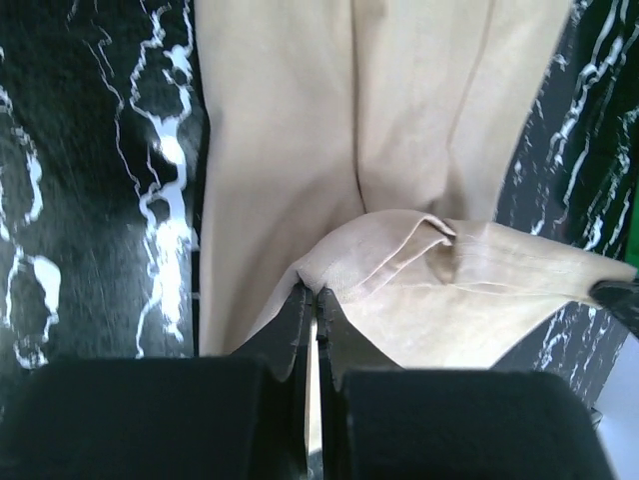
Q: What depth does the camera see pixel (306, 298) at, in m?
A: 0.125 m
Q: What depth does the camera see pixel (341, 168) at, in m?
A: 0.206 m
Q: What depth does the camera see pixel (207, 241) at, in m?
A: 0.192 m
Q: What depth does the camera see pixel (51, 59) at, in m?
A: 0.138 m
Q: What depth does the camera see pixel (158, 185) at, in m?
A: 0.173 m
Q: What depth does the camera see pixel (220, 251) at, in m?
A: 0.194 m
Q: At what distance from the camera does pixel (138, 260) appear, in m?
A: 0.181 m
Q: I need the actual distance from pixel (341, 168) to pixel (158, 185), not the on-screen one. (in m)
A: 0.091 m
